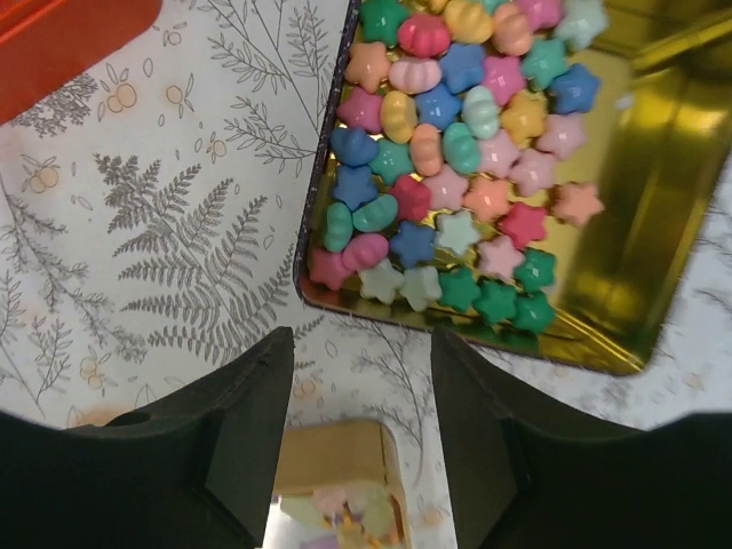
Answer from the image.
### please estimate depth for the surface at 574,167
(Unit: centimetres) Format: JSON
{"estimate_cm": 23.5}

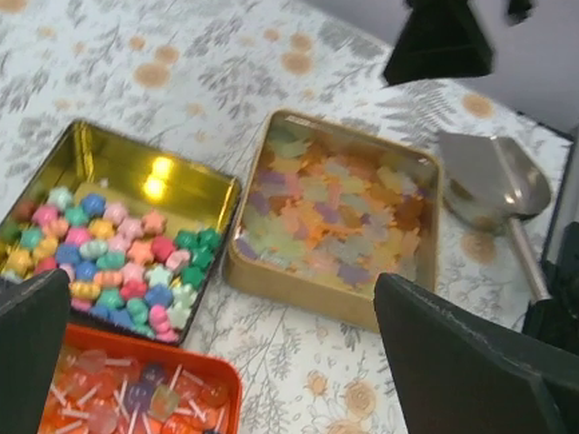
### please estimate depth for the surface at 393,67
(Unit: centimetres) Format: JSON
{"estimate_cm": 37.7}

